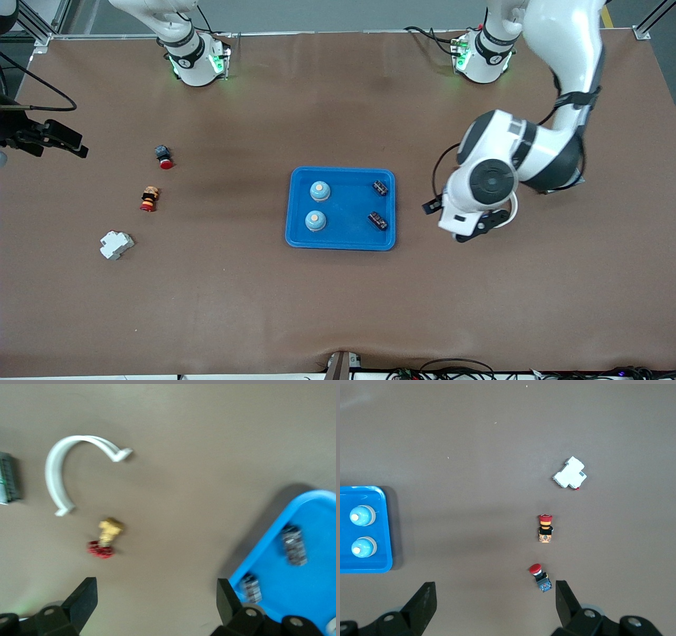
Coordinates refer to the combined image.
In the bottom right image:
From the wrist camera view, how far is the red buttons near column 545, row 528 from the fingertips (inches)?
About 16.8 inches
